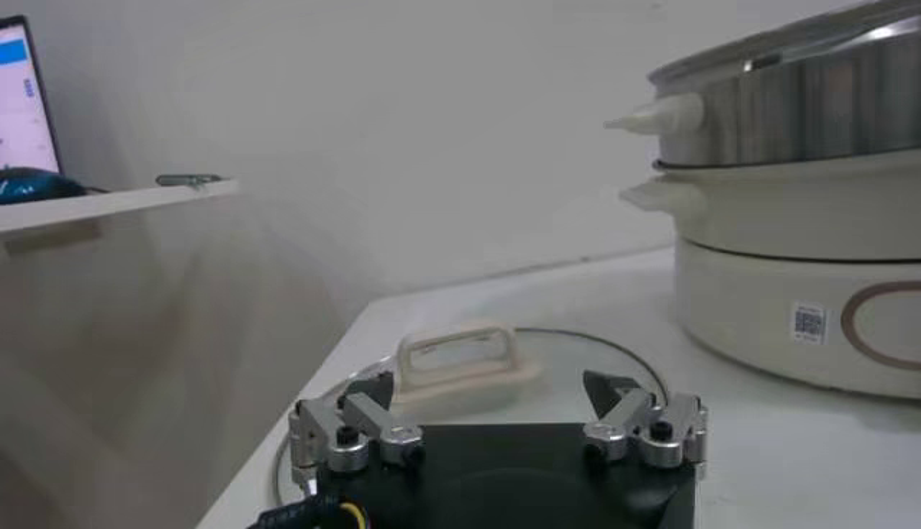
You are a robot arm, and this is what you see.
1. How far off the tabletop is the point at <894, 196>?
12.6 cm
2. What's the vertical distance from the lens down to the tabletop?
18.8 cm
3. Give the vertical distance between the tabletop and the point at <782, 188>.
13.4 cm
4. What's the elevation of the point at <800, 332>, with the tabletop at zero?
4.8 cm
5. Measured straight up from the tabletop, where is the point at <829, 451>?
0.0 cm
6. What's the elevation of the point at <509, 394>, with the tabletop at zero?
0.0 cm
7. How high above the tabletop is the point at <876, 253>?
9.6 cm
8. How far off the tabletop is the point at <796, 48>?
20.7 cm
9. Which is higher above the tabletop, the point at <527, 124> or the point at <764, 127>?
the point at <527, 124>
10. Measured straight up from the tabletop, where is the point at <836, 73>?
19.0 cm
